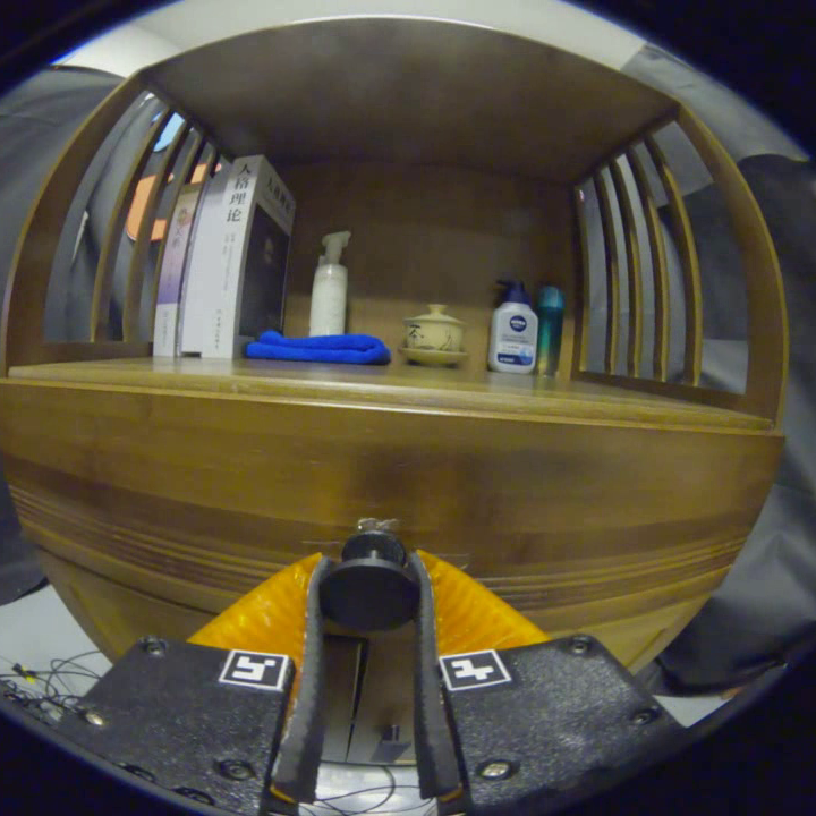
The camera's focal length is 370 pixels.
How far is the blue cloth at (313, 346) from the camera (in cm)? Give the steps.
Physical size ≈ 13.8 cm
Edges: (250, 343), (389, 350)
Size in pixels = √((389 − 250)² + (350 − 343)²) = 139 px
Depth = focal length × physical size / size in pixels = 370 × 13.8 / 139 = 36.7 cm
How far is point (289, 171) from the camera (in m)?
0.429
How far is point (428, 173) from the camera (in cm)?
42.4
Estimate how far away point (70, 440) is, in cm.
15.1
